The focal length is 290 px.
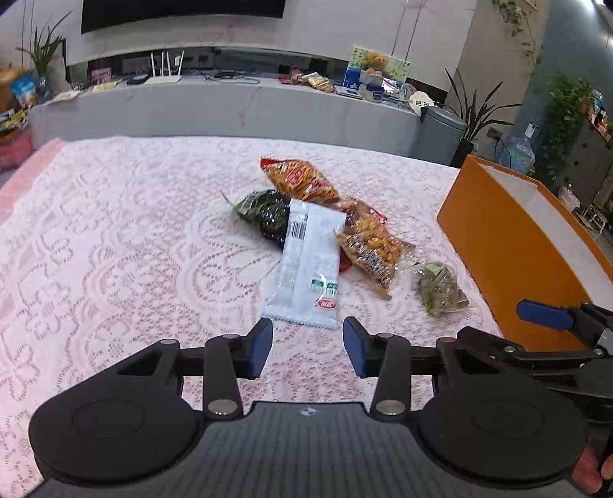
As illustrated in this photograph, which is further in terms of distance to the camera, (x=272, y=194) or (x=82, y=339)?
(x=272, y=194)

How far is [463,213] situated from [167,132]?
151.5 cm

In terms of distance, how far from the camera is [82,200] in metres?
0.296

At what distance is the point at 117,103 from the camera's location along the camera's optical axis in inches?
44.18

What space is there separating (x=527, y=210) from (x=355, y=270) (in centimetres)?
39.0

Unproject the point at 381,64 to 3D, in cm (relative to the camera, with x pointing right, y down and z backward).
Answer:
(42.9, -111.8, -136.1)

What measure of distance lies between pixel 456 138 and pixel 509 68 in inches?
40.41

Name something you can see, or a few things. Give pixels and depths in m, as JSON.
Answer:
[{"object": "orange box", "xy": [510, 245], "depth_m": 0.265}, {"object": "red-orange bag", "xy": [301, 180], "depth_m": 0.336}, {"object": "white packet", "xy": [309, 264], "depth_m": 0.268}, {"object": "small greenish pack", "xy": [439, 289], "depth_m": 0.270}, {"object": "dark green pack", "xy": [264, 212], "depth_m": 0.300}, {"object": "grey bench", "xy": [230, 103], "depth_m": 1.284}]

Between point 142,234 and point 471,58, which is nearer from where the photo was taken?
point 142,234

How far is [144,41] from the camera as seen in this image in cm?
109.7

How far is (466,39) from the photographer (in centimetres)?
125.3

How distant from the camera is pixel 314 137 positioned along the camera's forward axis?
4.887 ft

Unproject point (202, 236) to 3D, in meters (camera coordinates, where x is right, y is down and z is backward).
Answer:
(-0.113, -0.020, -0.291)

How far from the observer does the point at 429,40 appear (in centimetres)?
128.6

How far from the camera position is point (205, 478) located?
0.039 meters

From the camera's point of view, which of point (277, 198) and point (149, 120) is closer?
point (277, 198)

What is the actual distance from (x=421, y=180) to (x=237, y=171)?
0.337m

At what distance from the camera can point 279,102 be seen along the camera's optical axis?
1319 mm
